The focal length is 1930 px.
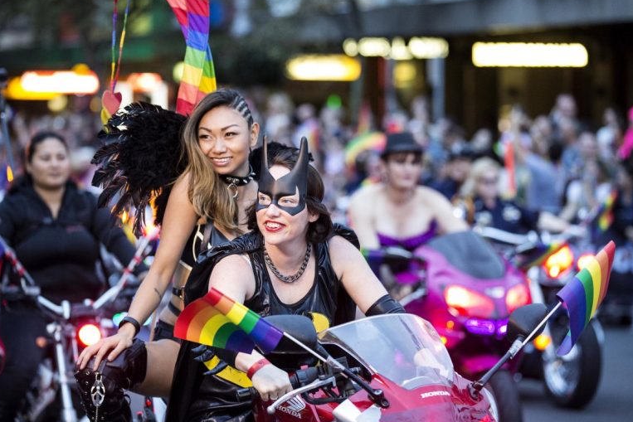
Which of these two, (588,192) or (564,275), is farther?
(588,192)

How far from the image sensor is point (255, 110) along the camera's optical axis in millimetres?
39249

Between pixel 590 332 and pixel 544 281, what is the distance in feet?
5.70

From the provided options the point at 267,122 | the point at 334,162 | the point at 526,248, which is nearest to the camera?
the point at 526,248

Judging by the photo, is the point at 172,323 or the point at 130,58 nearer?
the point at 172,323

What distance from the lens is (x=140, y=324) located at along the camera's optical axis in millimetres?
7937

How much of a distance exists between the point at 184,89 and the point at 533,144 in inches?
570

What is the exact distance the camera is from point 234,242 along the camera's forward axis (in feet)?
24.4

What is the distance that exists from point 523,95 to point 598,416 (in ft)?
100

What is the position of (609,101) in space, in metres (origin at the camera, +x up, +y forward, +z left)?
(2.26, 39.92, -6.05)

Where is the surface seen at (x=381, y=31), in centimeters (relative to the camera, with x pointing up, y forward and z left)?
(381, 4104, -137)

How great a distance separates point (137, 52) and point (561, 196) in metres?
36.0

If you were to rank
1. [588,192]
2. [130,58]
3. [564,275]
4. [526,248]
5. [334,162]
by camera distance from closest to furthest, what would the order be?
[526,248] → [564,275] → [588,192] → [334,162] → [130,58]

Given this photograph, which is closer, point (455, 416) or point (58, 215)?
point (455, 416)

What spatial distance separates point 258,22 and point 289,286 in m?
35.8

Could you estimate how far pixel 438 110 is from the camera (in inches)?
1506

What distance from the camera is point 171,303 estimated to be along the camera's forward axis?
8719mm

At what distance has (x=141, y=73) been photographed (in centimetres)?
6665

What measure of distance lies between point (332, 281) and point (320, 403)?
1.51 meters

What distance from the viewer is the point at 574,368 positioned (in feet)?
47.3

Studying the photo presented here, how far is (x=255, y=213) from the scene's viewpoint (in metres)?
7.58

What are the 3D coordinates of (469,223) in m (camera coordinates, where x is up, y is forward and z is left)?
(-0.10, 16.13, -1.27)

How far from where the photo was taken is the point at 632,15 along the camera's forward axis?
3115 centimetres
